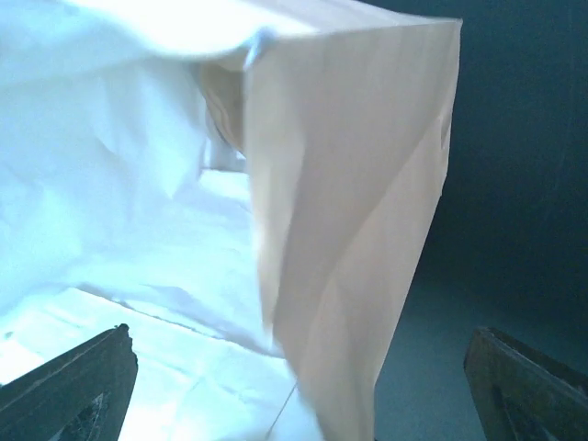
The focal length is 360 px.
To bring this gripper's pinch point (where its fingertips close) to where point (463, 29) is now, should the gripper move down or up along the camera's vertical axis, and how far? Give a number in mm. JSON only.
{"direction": "up", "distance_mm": 210}

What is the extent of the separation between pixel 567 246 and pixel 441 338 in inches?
4.44

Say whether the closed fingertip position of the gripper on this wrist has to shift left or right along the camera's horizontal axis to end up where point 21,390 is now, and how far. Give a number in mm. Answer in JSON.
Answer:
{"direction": "left", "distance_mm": 51}

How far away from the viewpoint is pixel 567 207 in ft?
0.870

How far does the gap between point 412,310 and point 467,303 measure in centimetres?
4.0

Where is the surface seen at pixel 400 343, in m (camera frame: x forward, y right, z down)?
(0.281, 0.086, 0.095)

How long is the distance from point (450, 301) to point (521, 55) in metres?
0.219

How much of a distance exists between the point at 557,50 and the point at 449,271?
205 millimetres

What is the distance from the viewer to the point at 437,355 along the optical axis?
270 mm

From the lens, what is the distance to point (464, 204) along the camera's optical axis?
291mm

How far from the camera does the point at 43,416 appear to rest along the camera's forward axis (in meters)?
0.062

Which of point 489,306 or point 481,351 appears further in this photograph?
point 489,306

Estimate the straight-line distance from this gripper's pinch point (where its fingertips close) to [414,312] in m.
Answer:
0.214

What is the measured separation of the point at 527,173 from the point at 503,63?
10.2 cm

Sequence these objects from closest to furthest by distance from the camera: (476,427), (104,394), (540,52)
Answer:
(104,394)
(476,427)
(540,52)

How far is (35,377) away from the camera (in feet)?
0.221

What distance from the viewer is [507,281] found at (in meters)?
0.266

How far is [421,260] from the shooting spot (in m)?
0.291

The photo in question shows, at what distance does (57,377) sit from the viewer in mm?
68

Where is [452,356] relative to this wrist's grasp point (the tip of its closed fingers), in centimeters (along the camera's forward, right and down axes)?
(17.1, 11.8, 6.7)

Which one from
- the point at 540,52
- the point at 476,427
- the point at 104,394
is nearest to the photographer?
the point at 104,394

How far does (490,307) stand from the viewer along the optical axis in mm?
266

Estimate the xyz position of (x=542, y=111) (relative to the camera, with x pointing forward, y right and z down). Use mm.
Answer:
(287, 204, -89)

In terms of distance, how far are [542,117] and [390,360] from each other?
0.230 meters

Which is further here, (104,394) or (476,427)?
(476,427)

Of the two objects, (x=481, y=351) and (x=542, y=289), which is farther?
(x=542, y=289)

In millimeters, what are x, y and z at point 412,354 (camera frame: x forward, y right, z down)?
(277, 94, 102)
